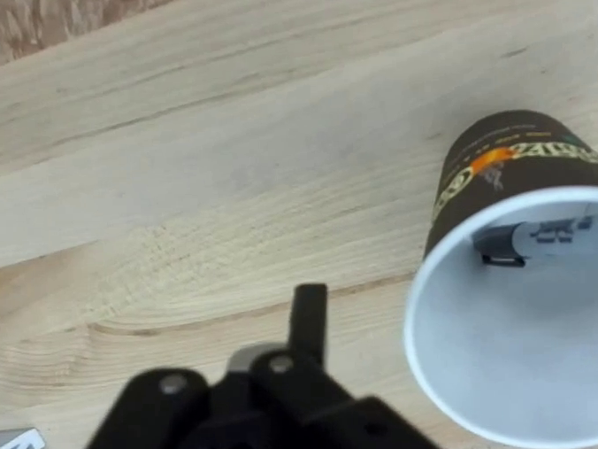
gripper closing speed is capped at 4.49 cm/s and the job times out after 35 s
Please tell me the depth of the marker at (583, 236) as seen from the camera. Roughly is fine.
17 cm
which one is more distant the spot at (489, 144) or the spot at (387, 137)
the spot at (387, 137)
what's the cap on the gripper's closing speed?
the closing speed is capped at 4.49 cm/s.
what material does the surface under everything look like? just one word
wood
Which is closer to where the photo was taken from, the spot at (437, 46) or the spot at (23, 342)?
the spot at (437, 46)
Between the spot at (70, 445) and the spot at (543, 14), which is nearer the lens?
the spot at (543, 14)
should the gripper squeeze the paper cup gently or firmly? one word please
gently
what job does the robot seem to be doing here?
it seems to be putting a marker into a cup or taking it out.
